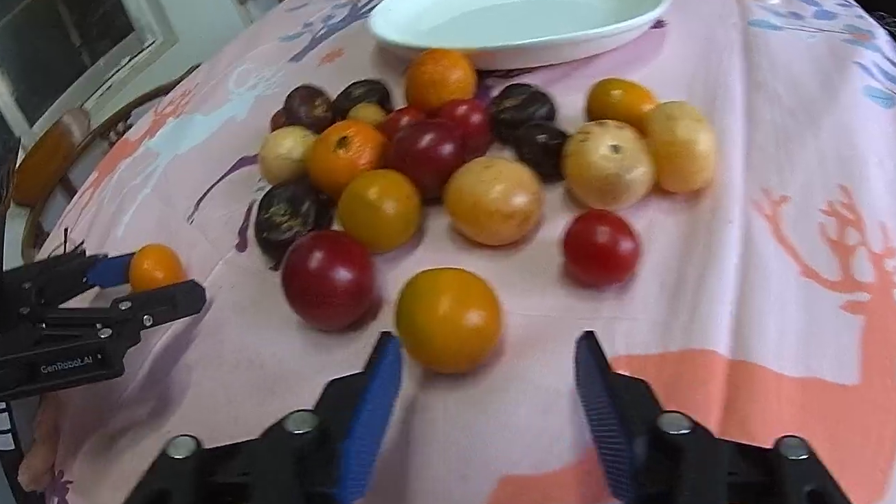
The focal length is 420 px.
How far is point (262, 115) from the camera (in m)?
0.32
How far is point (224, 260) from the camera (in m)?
0.21
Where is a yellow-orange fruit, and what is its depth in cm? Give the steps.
Location: (448, 320)
Edges: (449, 267), (449, 375)
Apparent span = 375 - 267 = 108 px
Real span ≈ 3.7 cm
Depth = focal length × real span / apparent span = 420 × 3.7 / 108 = 14.4 cm
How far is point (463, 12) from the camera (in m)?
0.37
